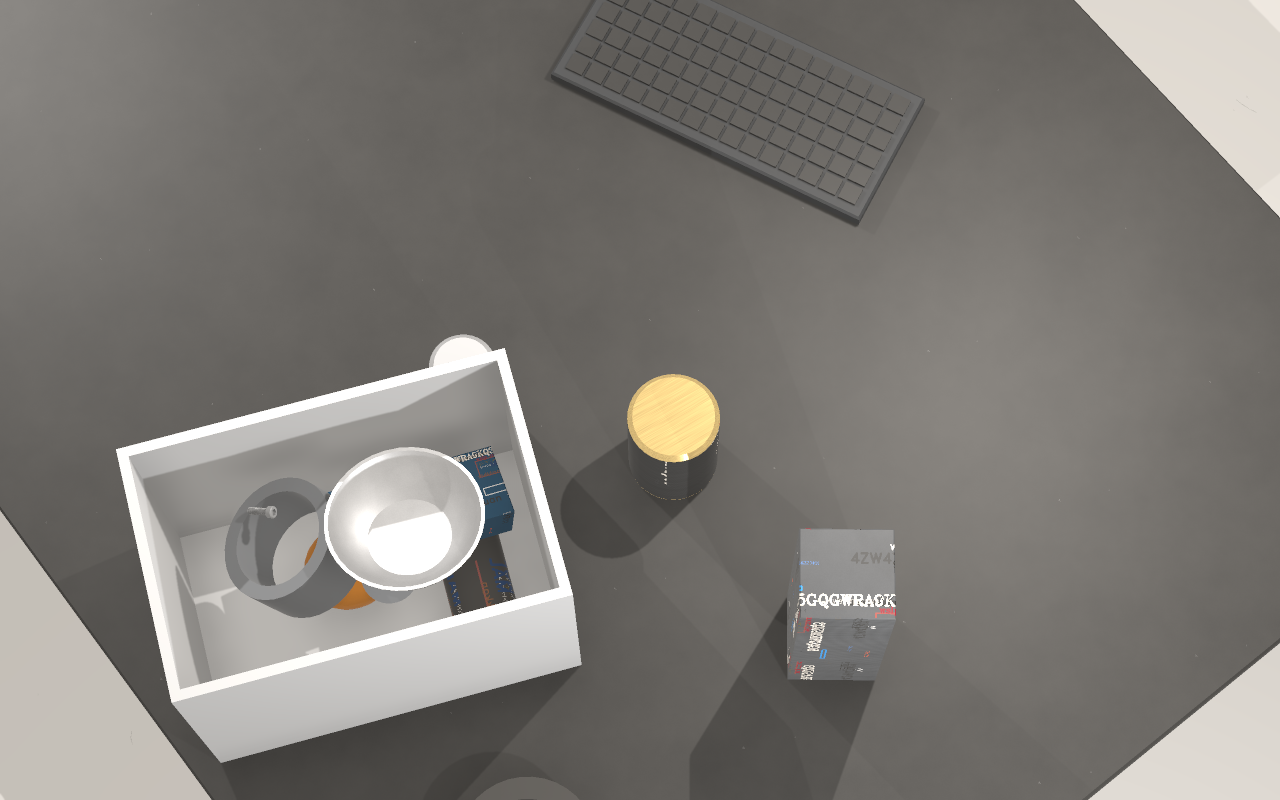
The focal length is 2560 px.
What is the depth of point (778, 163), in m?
2.21
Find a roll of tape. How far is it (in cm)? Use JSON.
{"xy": [261, 543], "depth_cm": 199.7}
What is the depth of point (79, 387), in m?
2.16
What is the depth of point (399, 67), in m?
2.26
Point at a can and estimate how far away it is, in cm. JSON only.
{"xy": [673, 436], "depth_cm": 202.9}
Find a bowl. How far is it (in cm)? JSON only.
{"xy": [404, 519], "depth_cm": 195.8}
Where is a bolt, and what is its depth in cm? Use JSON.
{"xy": [263, 511], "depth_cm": 196.3}
